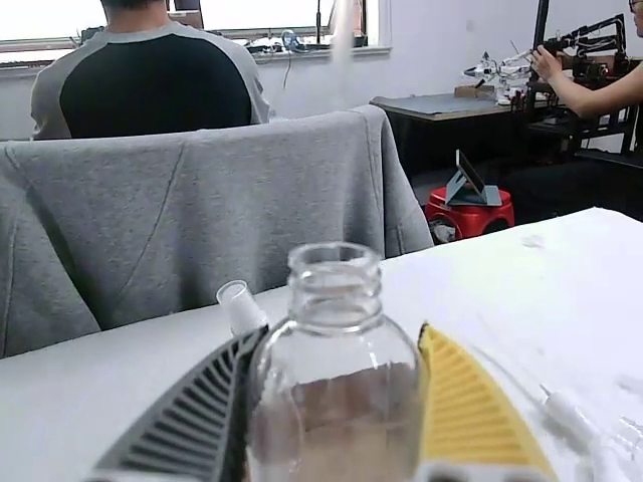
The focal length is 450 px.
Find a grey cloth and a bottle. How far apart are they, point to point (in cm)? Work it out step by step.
Grey cloth: pixel (124, 231), depth ≈ 50.0 cm
Bottle: pixel (338, 377), depth ≈ 9.6 cm
Offset in the image plane ≈ 22.9 cm
Depth offset = 50.0 - 9.6 = 40.4 cm
Total distance = √(offset in the image plane² + depth offset²) = √(22.9² + 40.4²) = 46.4 cm
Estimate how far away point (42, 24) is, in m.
1.907
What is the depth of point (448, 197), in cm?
139.7
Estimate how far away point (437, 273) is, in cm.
51.8
